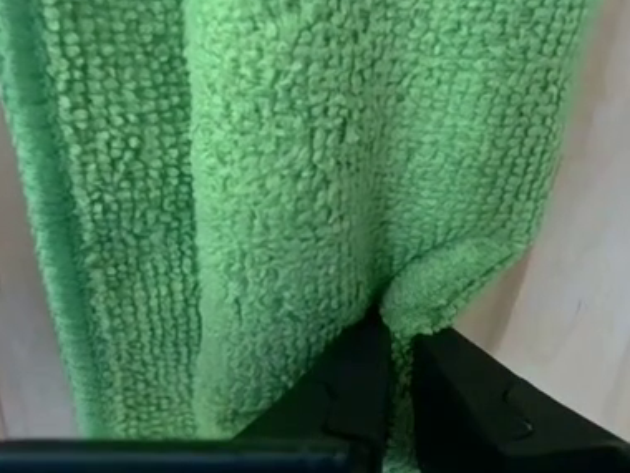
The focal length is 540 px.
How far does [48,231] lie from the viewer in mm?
89

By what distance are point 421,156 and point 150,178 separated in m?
0.045

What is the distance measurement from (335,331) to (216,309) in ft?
0.070

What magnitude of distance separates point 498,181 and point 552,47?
0.079 ft

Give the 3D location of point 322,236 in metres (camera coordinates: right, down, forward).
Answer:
(0.001, 0.000, 0.090)

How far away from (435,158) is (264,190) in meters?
0.030

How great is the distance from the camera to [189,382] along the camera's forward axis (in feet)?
0.346

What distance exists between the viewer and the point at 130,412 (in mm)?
106

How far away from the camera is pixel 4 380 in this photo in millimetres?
102

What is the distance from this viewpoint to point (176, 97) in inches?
3.34

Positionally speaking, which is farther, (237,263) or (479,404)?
(237,263)

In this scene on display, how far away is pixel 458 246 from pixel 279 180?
3.6 cm

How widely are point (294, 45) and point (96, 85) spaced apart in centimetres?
3.0

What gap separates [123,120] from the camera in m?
0.084

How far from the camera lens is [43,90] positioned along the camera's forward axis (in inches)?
3.18

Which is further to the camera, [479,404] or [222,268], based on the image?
[222,268]

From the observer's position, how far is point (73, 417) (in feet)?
0.353

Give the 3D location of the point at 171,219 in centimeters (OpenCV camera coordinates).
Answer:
(-2.4, -0.3, 9.2)

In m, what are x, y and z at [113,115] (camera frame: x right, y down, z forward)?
(-0.030, -0.018, 0.084)

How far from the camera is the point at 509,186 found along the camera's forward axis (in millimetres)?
95
